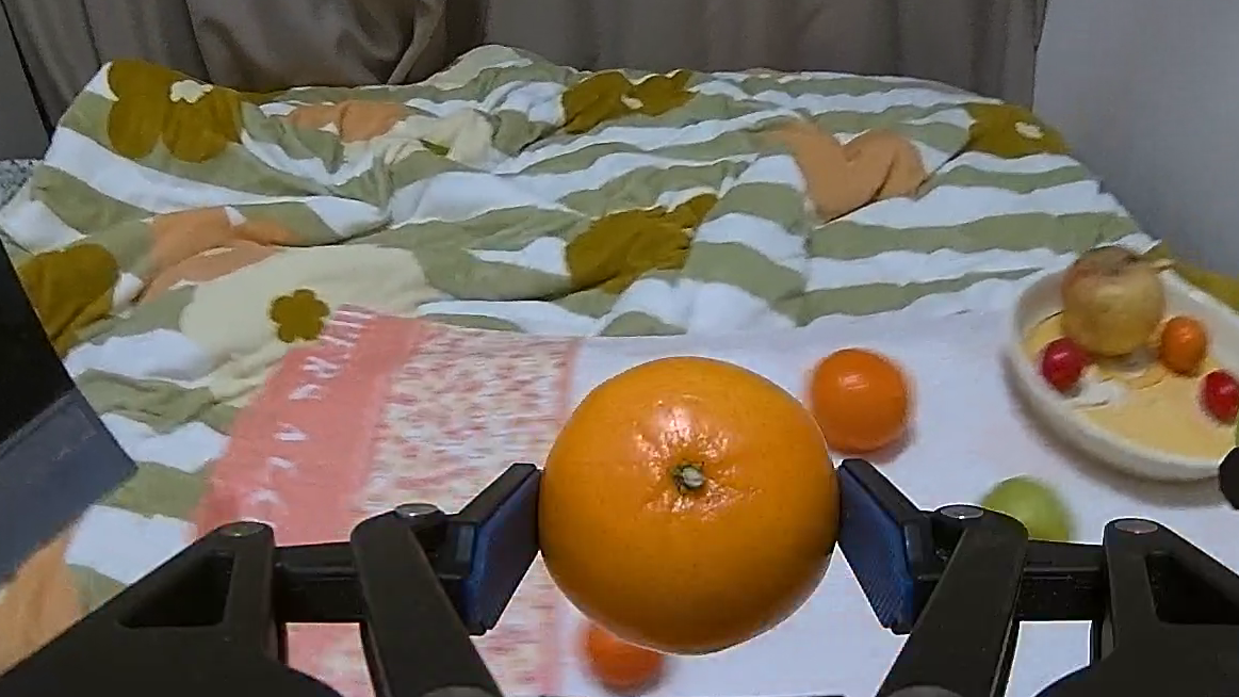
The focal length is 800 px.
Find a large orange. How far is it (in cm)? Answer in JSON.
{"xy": [688, 503], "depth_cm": 12.5}
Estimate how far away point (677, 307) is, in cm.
76.1
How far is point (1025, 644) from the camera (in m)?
0.311
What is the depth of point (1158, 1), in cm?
104.3
